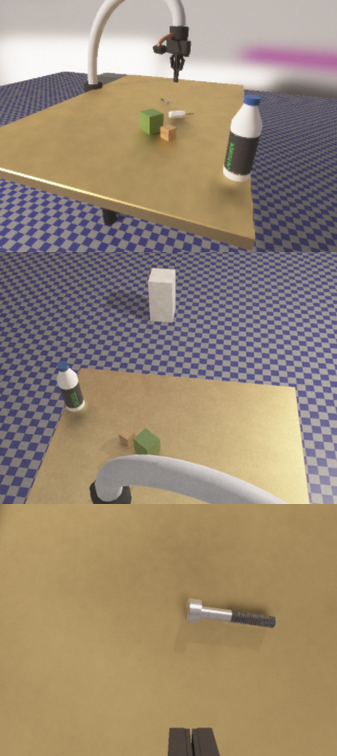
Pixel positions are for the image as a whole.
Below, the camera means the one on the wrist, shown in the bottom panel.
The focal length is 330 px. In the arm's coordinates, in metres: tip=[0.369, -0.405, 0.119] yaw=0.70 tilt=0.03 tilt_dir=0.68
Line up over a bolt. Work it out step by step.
Bolt: pixel (225, 615)
Where the gripper would land: (177, 653)
Offset right in the image ≈ 0.029 m
Offset up in the image ≈ 0.029 m
Image right, in the arm's axes = (cos(yaw), sin(yaw)) = (cos(0.70), sin(0.70)) = (0.765, 0.644)
Image up, in the arm's axes = (-sin(yaw), cos(yaw)) = (-0.644, 0.765)
Move = offset right · image right + offset up · image up = 0.029 · (0.765, 0.644) + 0.029 · (-0.644, 0.765) = (0.004, 0.041) m
Target = tip + move = (0.369, -0.405) + (0.004, 0.041) = (0.373, -0.364) m
Length of the move = √(0.004² + 0.041²) = 0.041 m
Lined up to begin with (within 0.02 m)? 0.041 ≥ 0.02, so no
